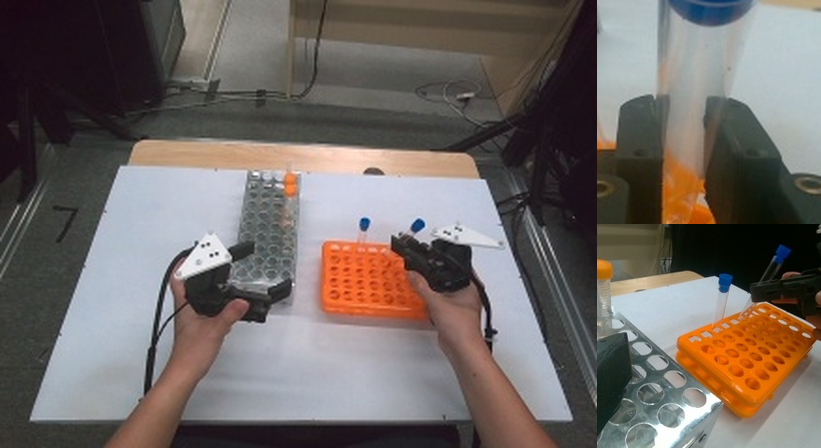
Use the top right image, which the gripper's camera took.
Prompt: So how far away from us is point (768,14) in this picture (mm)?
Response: 331 millimeters

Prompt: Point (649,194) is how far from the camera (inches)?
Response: 3 inches

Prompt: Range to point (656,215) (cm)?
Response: 8 centimeters

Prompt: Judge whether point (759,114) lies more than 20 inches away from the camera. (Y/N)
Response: N

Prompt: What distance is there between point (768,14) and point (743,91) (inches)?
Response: 4 inches

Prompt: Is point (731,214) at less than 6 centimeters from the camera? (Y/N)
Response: N

